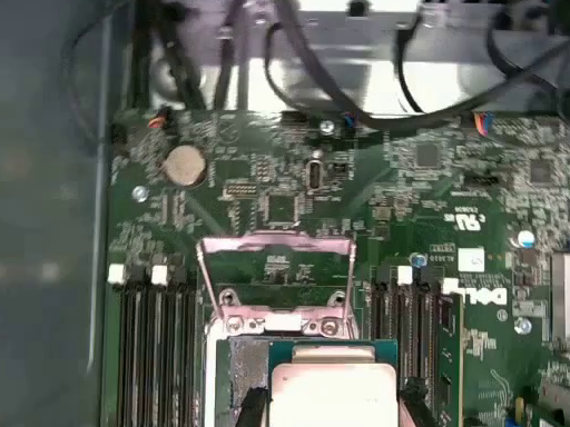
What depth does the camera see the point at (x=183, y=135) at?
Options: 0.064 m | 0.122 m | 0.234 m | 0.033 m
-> 0.234 m
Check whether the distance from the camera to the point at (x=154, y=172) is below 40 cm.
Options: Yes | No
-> Yes
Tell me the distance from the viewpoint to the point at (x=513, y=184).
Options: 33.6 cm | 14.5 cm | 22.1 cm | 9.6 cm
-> 22.1 cm
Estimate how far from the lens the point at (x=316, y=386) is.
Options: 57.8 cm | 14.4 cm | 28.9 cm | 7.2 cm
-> 14.4 cm
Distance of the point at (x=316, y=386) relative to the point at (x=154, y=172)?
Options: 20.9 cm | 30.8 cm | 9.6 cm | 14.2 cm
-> 14.2 cm
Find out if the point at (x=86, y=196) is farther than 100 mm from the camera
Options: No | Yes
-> Yes
